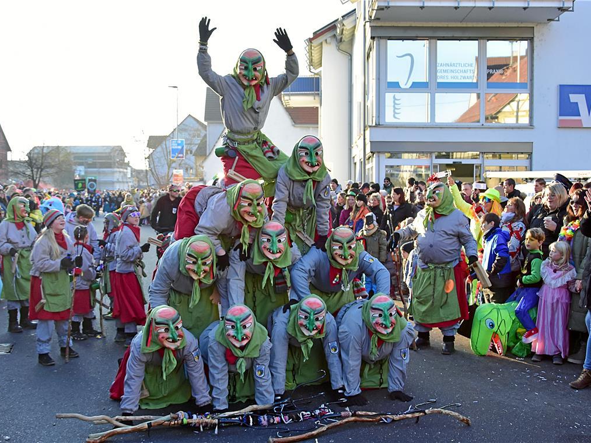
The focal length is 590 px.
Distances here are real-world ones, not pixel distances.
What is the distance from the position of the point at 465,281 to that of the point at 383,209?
4505 mm

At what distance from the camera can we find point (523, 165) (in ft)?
53.8

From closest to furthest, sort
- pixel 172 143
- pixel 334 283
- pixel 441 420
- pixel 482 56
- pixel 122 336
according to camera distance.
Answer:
pixel 441 420, pixel 334 283, pixel 122 336, pixel 482 56, pixel 172 143

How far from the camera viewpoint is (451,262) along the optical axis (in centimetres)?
658

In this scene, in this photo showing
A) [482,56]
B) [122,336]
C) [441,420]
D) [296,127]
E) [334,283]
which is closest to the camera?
[441,420]

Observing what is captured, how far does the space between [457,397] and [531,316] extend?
1.79m

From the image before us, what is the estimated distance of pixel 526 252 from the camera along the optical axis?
22.6ft

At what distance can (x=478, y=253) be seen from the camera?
7.77 meters

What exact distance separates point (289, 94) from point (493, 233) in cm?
2216

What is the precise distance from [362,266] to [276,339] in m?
1.18

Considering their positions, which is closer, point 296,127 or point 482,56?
point 482,56

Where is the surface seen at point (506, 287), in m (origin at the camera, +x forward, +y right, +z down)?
(7.03, 2.53, 0.79)

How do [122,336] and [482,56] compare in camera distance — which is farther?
[482,56]

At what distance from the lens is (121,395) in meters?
5.12

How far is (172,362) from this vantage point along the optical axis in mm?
4660

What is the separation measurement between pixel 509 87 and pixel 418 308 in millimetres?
11497

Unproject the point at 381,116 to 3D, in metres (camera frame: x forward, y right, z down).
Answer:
(16.10, 2.37, -2.88)

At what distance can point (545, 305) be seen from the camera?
6.28 meters

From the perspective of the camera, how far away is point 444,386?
550cm

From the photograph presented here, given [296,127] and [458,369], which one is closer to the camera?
[458,369]

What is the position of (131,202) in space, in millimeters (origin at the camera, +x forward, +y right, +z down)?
(9189, -2579, -298)

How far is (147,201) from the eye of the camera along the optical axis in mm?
28221

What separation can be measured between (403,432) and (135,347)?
2.21 m
